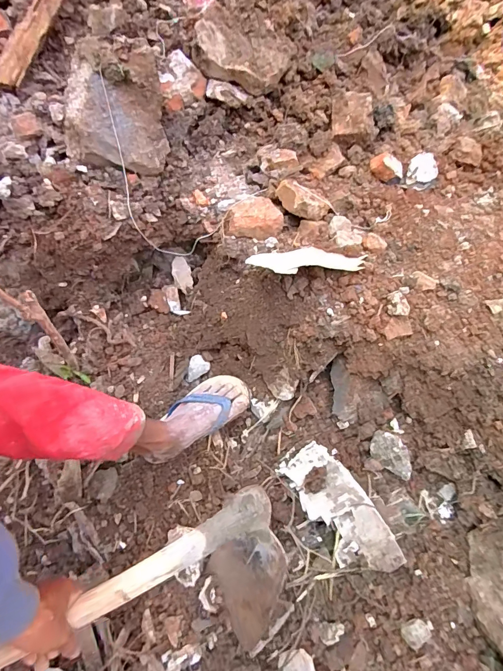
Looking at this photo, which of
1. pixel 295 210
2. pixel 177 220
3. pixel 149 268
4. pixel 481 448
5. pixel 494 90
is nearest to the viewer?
pixel 481 448

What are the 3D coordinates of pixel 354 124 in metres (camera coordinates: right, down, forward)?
(0.257, -0.527, 0.933)

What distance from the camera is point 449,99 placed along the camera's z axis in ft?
3.935

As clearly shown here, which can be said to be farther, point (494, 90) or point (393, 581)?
point (494, 90)

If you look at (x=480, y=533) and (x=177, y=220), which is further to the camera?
(x=177, y=220)

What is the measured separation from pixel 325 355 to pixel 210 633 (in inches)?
21.66

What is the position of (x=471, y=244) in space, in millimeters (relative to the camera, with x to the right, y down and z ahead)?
(469, -193, 795)

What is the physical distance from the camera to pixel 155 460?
763 mm

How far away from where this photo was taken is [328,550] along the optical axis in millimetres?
724

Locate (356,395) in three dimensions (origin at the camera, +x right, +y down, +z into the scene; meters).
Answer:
(0.210, 0.120, 0.748)

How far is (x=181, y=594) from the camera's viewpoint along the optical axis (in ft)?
2.280

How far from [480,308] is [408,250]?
0.626ft

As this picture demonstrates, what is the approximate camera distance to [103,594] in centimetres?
48.4

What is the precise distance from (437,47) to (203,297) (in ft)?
4.233

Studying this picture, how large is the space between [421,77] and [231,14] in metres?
0.658

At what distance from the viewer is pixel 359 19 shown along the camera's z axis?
1.135 m

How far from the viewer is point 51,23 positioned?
2.900ft

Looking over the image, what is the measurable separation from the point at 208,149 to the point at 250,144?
0.116 metres

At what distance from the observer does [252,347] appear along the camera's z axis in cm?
77.9

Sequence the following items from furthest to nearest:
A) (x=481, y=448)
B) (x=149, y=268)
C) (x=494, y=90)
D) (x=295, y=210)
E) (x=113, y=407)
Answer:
(x=494, y=90) > (x=149, y=268) > (x=295, y=210) > (x=481, y=448) > (x=113, y=407)

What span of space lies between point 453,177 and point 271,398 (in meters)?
0.701

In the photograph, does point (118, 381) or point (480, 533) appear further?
point (118, 381)

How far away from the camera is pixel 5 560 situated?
1.222 feet
